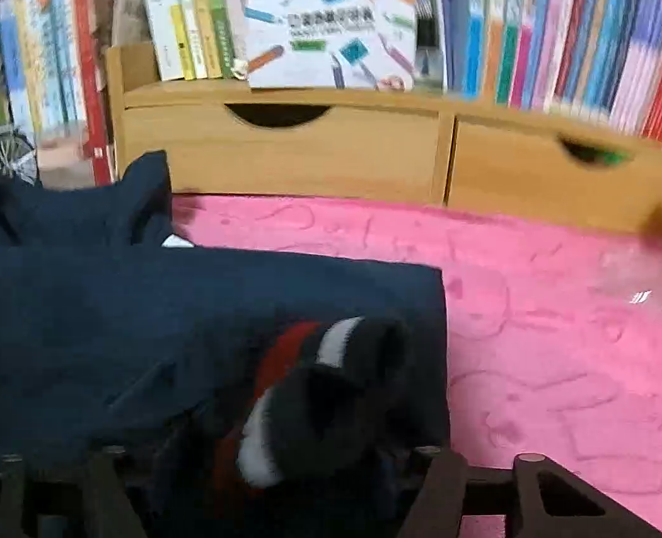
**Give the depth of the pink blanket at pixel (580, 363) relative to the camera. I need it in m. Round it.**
around 0.20 metres

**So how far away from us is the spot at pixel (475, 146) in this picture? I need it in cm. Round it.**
around 31 centimetres

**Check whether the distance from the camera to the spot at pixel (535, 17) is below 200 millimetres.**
no

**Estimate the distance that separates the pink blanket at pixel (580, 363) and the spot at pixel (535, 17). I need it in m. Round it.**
around 0.25 metres

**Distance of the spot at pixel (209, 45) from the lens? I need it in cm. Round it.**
around 35 centimetres

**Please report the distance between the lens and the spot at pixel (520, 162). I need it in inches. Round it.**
around 12 inches

